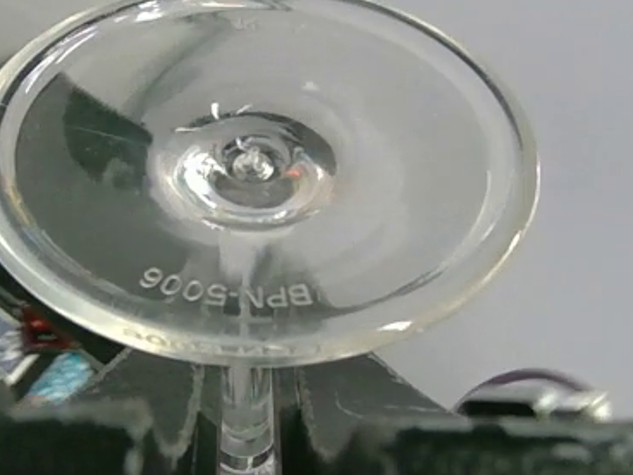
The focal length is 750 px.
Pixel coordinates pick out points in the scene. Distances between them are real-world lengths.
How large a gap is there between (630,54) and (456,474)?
0.754m

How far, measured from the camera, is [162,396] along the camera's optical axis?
0.266 ft

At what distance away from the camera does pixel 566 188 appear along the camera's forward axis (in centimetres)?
74.0

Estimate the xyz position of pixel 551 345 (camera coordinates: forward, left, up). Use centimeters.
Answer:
(75.7, -22.9, -10.4)

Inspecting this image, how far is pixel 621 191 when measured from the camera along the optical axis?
0.718 meters

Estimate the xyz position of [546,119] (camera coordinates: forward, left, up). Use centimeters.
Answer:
(74.4, -22.6, 11.8)

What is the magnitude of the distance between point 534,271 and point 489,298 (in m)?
0.054

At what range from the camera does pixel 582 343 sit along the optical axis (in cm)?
74.3

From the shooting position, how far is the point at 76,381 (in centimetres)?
64.1

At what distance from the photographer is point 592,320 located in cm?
73.7

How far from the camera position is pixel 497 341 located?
30.71 inches

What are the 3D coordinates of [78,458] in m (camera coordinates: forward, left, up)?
(0.033, 0.011, -0.010)

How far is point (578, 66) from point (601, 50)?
0.024 meters

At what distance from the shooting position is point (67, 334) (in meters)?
0.682

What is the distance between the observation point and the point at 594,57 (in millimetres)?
719
